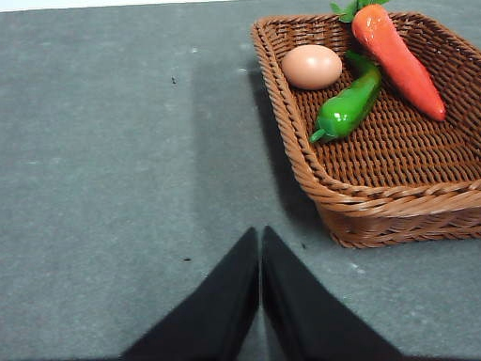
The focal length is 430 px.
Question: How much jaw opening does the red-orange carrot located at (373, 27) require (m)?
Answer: Just about 0.028 metres.

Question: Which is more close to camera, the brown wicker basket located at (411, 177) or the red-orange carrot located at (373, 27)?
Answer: The brown wicker basket is nearer the lens.

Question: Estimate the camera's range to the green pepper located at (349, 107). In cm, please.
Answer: The green pepper located at (349, 107) sits about 34.3 centimetres away.

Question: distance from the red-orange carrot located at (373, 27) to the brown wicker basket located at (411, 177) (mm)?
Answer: 170 millimetres or so.

